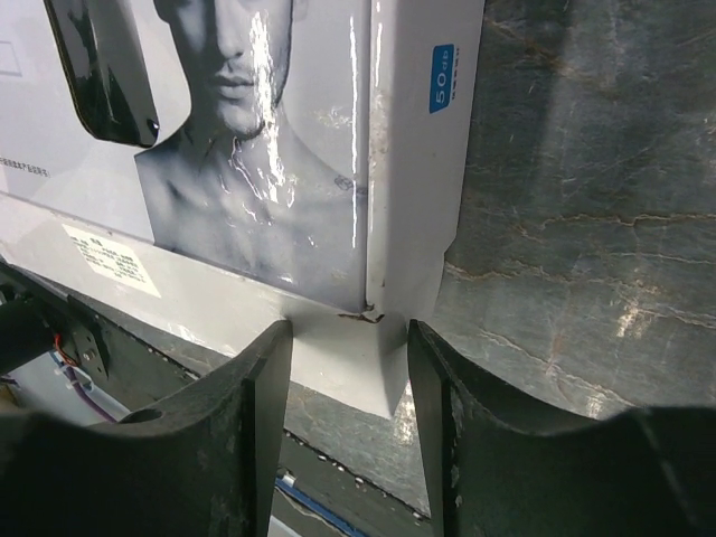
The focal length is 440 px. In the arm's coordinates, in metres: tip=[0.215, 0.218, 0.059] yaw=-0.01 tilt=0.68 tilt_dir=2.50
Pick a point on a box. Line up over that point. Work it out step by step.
Box: pixel (225, 167)
Spot straight below the gripper: (350, 330)
Gap right in the picture ≈ -0.030 m
Gap up in the picture ≈ 0.056 m
Picture right, in the arm's axes = (cos(yaw), sin(yaw)) = (cos(-0.01), sin(-0.01)) = (1.000, -0.010)
Picture up, in the arm's axes = (-sin(yaw), cos(yaw)) = (0.010, 1.000)
Move = gap right × picture right + gap up × picture up = -0.030 × (1.000, -0.010) + 0.056 × (0.010, 1.000) = (-0.029, 0.056) m
New position = tip + move = (0.215, 0.218) + (-0.029, 0.056) = (0.186, 0.274) m
Length of the move = √((-0.029)² + 0.056²) = 0.063 m
Lined up to begin with (within 0.02 m)? 0.063 ≥ 0.02, so no
